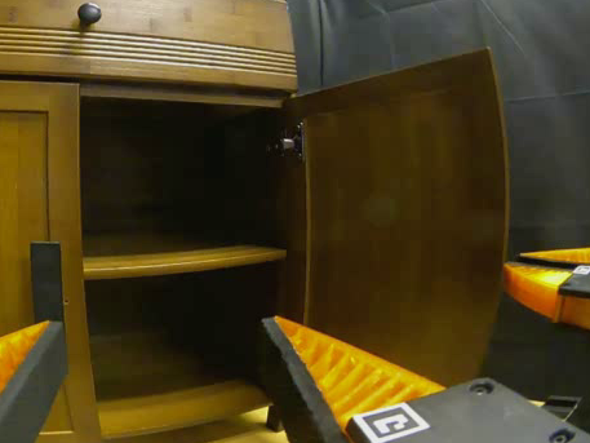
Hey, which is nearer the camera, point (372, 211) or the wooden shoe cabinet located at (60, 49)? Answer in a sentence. The wooden shoe cabinet located at (60, 49) is in front.
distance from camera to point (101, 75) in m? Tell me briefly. Approximately 0.370m.
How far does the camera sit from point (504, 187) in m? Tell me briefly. About 0.340m from the camera.
